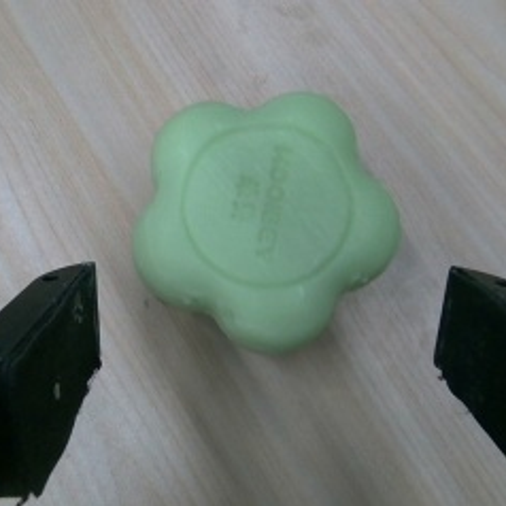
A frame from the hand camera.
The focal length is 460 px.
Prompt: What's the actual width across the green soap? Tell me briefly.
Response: 59 millimeters

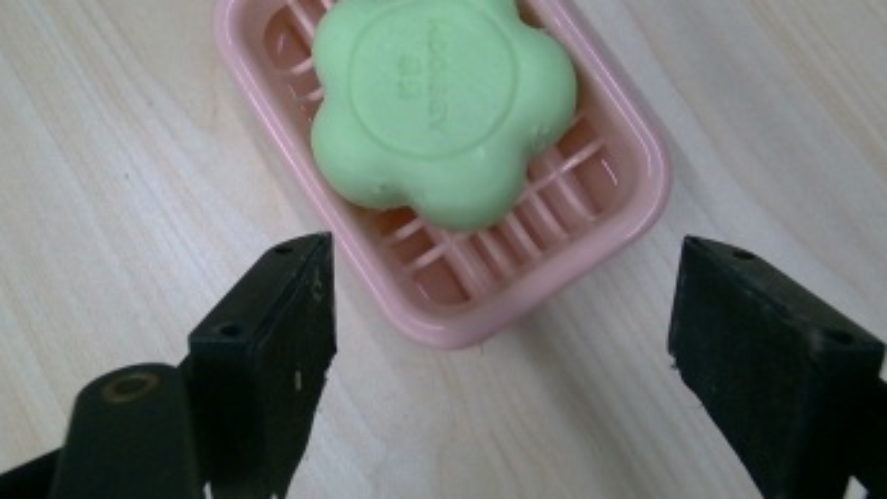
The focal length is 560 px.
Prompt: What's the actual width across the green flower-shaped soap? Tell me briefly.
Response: 61 millimeters

